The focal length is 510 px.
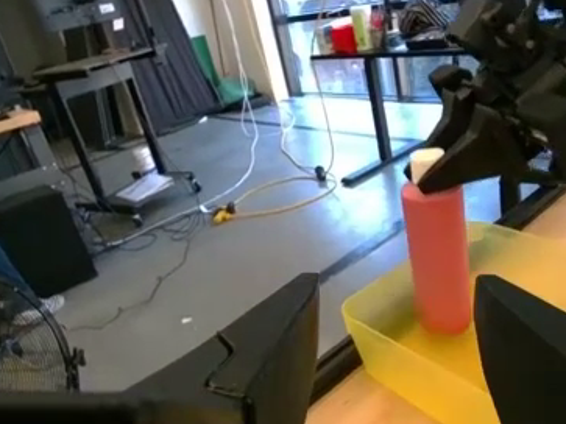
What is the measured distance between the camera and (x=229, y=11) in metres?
5.117

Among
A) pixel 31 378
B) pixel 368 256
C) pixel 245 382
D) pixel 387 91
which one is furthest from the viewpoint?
pixel 387 91

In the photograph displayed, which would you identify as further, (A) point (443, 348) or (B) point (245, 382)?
(A) point (443, 348)

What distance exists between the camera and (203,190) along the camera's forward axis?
3.532 m

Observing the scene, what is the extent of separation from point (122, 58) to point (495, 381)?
308.8 cm

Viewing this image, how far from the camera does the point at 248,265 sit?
2451 mm

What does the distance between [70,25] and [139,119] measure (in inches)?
29.83

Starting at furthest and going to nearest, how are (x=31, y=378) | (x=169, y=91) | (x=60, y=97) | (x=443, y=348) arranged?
(x=169, y=91), (x=60, y=97), (x=31, y=378), (x=443, y=348)

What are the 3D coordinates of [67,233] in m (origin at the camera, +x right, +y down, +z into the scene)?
(-1.036, 0.102, 2.614)

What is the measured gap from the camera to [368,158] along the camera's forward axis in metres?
3.382

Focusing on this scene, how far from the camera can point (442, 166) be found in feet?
1.195

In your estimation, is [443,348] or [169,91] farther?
[169,91]

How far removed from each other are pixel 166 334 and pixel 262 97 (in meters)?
3.756

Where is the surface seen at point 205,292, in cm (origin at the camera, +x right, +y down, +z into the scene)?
(-33.7, 35.8, 232.0)

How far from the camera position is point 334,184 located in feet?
10.149

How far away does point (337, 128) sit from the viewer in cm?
410.9

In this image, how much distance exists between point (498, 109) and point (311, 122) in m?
4.216

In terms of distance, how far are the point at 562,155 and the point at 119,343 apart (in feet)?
6.790

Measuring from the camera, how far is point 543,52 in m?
0.345

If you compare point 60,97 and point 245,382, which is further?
point 60,97

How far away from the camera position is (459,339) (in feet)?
1.427

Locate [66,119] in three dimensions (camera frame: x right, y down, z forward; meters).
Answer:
(-1.212, -0.527, 3.028)

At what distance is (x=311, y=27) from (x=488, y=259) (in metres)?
4.670
